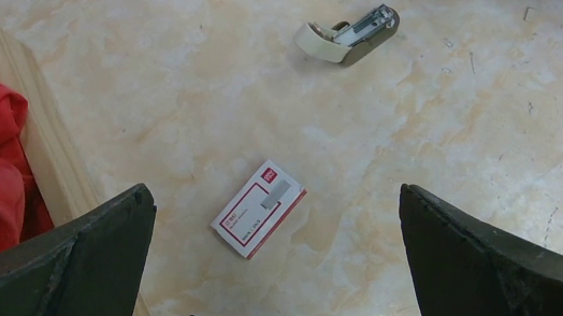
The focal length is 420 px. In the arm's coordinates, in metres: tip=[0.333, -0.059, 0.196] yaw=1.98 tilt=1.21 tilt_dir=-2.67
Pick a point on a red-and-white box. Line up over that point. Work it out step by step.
Red-and-white box: pixel (270, 196)
Where the gripper would land: (321, 246)
Error right in the picture ≈ -0.036 m
Error up in the picture ≈ 0.037 m
Picture right, in the arm's axes = (cos(yaw), sin(yaw)) = (cos(1.98), sin(1.98)) = (-0.398, 0.917)
Picture up, in the arm's axes = (-sin(yaw), cos(yaw)) = (-0.917, -0.398)
Move = error right * picture right + error up * picture up = -0.036 * (-0.398, 0.917) + 0.037 * (-0.917, -0.398) = (-0.020, -0.048) m
Target = tip + move = (0.333, -0.059) + (-0.020, -0.048) = (0.313, -0.107) m
Distance to move = sqrt((-0.020)^2 + (-0.048)^2) = 0.052 m
Lined up before the move (within 0.02 m)? 0.052 >= 0.02, so no
